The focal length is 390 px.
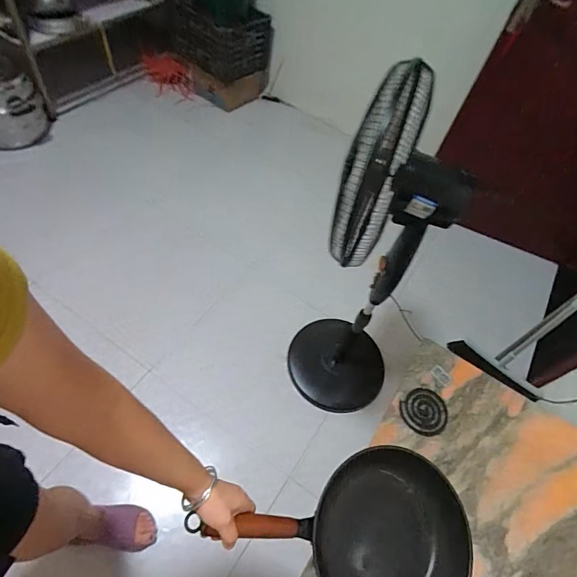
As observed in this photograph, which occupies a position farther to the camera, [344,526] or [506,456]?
[506,456]

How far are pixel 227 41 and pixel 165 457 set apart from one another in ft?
7.632

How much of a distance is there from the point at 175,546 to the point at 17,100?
80.05 inches

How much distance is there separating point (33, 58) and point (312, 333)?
6.394 ft

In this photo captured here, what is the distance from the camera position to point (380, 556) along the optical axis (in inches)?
27.77

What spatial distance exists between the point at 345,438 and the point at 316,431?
10.1cm

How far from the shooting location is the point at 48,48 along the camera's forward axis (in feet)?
6.608

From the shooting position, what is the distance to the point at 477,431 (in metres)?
0.918

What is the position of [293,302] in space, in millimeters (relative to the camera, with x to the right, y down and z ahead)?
(24, 61, 1687)

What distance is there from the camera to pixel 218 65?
2269mm

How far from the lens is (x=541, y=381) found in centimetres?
141.5

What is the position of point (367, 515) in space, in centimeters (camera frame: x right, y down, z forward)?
(15.1, 43.5, 74.6)

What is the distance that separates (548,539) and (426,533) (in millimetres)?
307

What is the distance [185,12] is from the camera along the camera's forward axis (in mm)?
2328

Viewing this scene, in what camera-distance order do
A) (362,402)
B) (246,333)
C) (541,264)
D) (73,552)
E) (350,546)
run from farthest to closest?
1. (541,264)
2. (246,333)
3. (362,402)
4. (73,552)
5. (350,546)

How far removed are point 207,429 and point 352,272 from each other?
874 millimetres

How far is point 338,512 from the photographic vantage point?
0.753 m

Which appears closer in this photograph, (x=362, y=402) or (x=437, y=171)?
(x=437, y=171)

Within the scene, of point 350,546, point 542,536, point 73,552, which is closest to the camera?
point 350,546

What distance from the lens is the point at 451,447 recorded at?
0.886 metres

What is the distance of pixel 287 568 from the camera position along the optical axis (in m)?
1.079

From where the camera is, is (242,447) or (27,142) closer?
(242,447)

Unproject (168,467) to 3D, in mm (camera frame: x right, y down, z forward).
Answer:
(-150, 225, 490)
